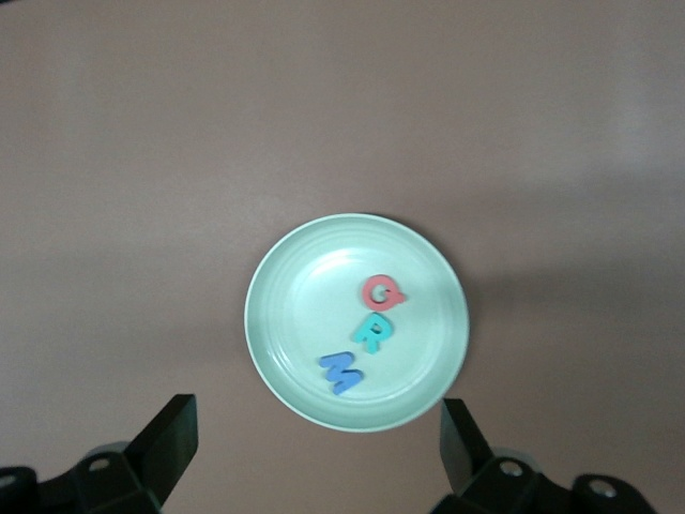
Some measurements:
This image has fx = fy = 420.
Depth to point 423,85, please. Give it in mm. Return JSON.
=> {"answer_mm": 362}
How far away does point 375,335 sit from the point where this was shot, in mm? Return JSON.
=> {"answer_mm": 387}
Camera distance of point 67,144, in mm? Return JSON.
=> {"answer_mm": 414}
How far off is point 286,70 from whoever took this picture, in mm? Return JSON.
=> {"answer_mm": 377}
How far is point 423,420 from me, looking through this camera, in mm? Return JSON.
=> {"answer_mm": 397}
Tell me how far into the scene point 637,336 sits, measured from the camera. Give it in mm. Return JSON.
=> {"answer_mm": 362}
